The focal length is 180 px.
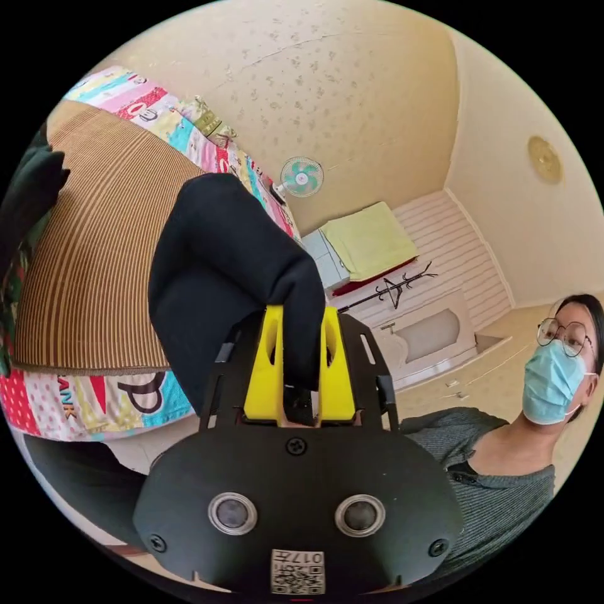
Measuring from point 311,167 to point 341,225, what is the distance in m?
1.392

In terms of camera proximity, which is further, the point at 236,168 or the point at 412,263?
the point at 412,263

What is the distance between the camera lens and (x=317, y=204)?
2.375 metres

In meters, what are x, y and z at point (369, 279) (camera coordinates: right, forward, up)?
(1.076, 2.781, 0.486)

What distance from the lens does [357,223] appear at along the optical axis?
2.660 meters

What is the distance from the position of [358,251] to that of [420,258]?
113.3 centimetres

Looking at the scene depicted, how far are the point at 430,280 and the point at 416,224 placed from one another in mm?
1085

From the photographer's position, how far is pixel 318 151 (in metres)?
1.565

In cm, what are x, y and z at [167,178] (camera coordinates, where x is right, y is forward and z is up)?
(-54.5, 46.1, 51.9)

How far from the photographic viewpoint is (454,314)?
228.2 centimetres

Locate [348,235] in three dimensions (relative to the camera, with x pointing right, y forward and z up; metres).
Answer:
(0.711, 2.674, 1.188)

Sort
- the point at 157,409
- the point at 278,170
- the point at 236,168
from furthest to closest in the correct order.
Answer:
the point at 278,170 → the point at 236,168 → the point at 157,409

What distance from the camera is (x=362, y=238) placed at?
2618 mm

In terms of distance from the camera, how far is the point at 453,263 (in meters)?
2.323

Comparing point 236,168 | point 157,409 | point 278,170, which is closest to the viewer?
point 157,409

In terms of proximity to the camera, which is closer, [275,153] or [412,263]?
[275,153]

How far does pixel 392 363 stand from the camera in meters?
2.687

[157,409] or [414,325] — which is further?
[414,325]

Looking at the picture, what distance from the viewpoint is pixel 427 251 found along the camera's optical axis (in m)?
2.521

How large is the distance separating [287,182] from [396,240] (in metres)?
1.872

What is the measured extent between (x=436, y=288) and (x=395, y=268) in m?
0.797

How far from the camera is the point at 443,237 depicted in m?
2.411

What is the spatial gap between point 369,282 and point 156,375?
3.019 meters
